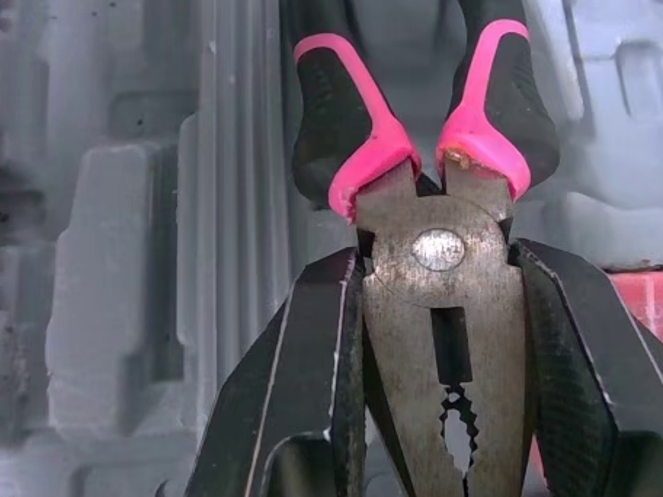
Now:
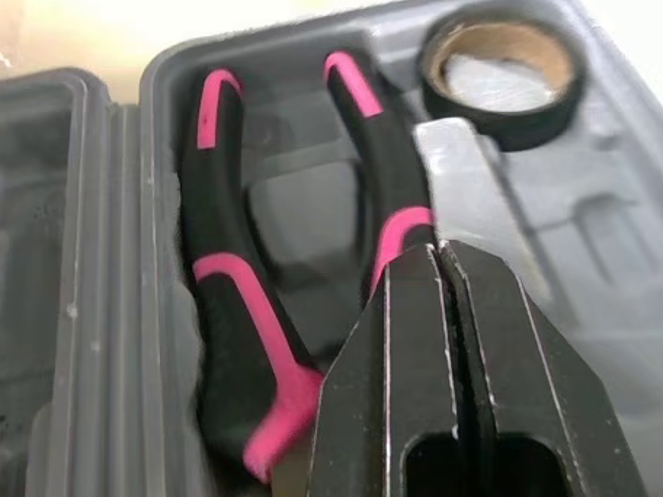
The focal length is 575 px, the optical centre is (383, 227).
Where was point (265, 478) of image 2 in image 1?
[352, 196]
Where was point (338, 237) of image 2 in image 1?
[420, 31]
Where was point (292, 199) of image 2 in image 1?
out of view
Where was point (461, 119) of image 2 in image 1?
out of view
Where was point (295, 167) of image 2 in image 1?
out of view
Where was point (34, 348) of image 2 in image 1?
[161, 73]
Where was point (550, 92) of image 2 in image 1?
out of view
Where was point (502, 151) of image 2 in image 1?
out of view
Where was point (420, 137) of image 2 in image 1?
out of view
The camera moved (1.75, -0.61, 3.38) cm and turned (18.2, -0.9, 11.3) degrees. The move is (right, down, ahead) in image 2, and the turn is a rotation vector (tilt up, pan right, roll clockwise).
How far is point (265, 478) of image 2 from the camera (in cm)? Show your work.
Match in image 1: (352, 196)
Lens distortion: small
With the camera's turn undone = (352, 196) rotated by (-18.2, 0.9, -11.3) degrees = (373, 387)
Parallax in x = 373 - 265 = 108 px
Pixels from centre = 373 - 383 = -10 px
Depth = (focal length × move right - pixels from centre × move ahead) / parallax = (575 × 1.75 - (-10) × 3.38) / 108 = (1006.25 - (-33.8)) / 108 = 1040.05 / 108 = 9.6 cm
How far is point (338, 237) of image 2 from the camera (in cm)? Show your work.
Match in image 1: (420, 31)
Lens distortion: small
With the camera's turn undone = (420, 31) rotated by (-18.2, 0.9, -11.3) degrees = (407, 216)
Parallax in x = 407 - 338 = 69 px
Pixels from centre = 407 - 383 = 24 px
Depth = (focal length × move right - pixels from centre × move ahead) / parallax = (575 × 1.75 - 24 × 3.38) / 69 = (1006.25 - 81.12) / 69 = 925.13 / 69 = 13.4 cm
